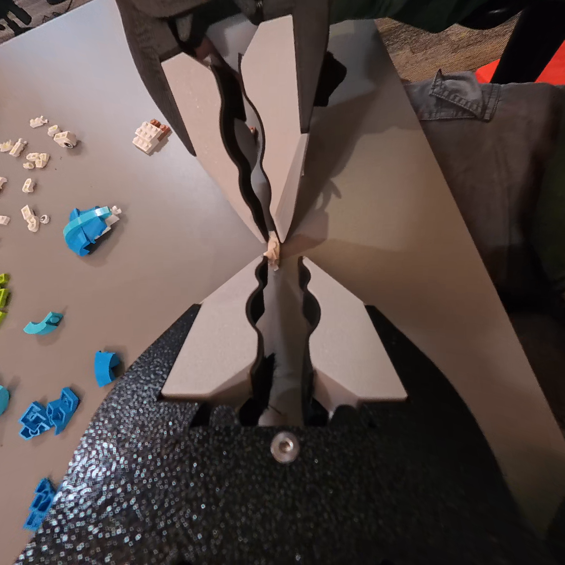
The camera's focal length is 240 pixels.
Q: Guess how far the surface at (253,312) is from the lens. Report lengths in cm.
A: Maybe 10.1 cm.
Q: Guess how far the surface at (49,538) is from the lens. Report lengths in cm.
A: Maybe 4.1 cm.
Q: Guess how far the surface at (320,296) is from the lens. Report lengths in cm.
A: Maybe 10.0 cm.
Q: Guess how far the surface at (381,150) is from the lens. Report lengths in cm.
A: Maybe 16.9 cm.
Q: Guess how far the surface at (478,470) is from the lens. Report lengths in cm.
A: Maybe 5.0 cm.
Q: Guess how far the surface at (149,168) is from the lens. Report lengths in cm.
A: Maybe 21.6 cm.
